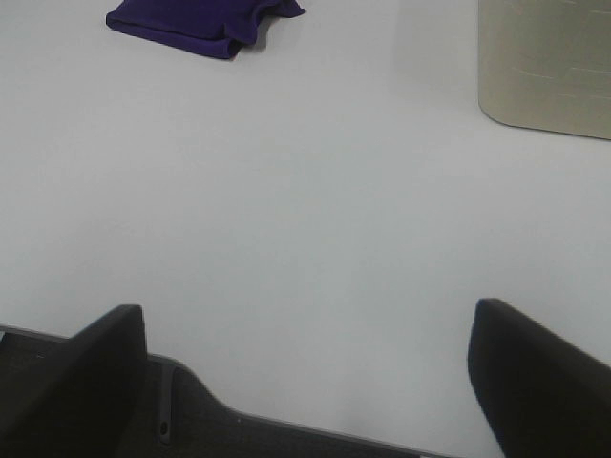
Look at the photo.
Q1. I want to know how far pixel (407,178) is from the camera. (in inches) Answer in JSON.
A1. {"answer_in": 16.8}

Q2. I want to know how far pixel (85,250) is from the camera. (in inches) Answer in JSON.
A2. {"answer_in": 15.6}

Q3. I want to know how far pixel (308,153) is from the camera. (in inches) Answer in JSON.
A3. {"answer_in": 17.5}

Q4. I want to know how far pixel (453,172) is from the camera. (in inches) Answer in JSON.
A4. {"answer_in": 16.9}

Q5. I want to know how far pixel (290,135) is from the camera. (in inches) Answer in JSON.
A5. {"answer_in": 18.0}

Q6. I want to know how far pixel (231,202) is from the camera. (in inches) Answer in JSON.
A6. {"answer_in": 16.5}

Q7. From the camera, how far is pixel (144,173), in inches? Answer in JSON.
A7. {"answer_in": 17.2}

Q8. How far would I have to move to get from pixel (231,202) to pixel (290,135) in a straight line, in inches? Answer in JSON.
A8. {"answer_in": 3.6}

